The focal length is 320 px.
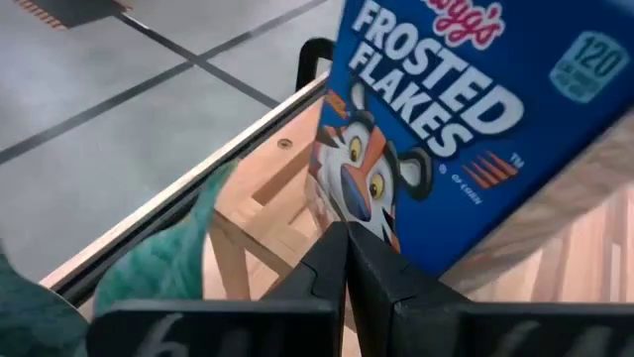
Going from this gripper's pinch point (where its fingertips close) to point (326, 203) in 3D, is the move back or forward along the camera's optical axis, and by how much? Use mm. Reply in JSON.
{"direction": "forward", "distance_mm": 24}

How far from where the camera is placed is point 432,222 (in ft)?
0.299

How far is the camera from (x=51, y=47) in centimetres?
181.4

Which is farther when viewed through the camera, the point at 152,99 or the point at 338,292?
the point at 152,99

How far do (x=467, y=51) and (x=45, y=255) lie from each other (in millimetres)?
1419

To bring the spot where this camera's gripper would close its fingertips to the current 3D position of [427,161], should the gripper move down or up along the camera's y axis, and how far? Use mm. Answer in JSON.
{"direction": "up", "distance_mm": 25}

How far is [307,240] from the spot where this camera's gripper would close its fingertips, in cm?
3.6

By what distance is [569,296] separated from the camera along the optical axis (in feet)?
0.461

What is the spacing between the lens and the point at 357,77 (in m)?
0.100

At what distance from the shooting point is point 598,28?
0.179 ft

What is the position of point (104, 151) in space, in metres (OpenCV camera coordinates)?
(-0.939, -0.131, 1.392)

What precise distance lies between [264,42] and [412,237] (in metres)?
2.280

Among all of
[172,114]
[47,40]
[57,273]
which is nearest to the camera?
[57,273]

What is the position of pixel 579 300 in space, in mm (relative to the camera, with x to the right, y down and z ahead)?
(114, 53, 139)

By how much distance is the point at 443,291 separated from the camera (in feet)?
0.203

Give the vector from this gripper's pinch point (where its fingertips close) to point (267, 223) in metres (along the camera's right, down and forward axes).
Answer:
(-0.033, 0.000, 0.035)

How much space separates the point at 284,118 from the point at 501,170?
1.297ft

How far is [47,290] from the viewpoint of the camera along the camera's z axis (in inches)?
5.22

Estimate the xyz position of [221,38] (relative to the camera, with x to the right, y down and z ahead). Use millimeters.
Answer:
(-638, -934, 2088)

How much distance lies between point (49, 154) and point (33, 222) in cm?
34.8

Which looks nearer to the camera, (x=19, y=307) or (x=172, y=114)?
(x=19, y=307)

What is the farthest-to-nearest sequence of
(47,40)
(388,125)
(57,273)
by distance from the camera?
1. (47,40)
2. (57,273)
3. (388,125)

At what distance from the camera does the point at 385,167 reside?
0.329 feet

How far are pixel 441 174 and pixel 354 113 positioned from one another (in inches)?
1.41

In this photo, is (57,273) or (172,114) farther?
(172,114)

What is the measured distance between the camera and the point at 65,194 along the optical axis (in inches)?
48.57

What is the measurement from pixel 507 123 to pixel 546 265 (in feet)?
0.378
